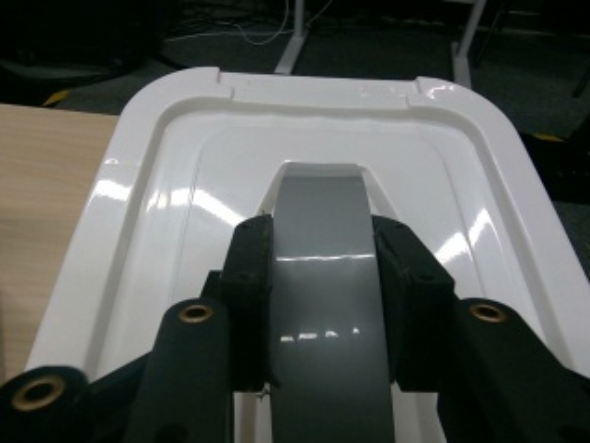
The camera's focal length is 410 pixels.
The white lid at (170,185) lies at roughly 7.1 inches from the camera.
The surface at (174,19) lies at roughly 80.5 inches from the camera.
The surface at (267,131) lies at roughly 7.8 inches from the camera.
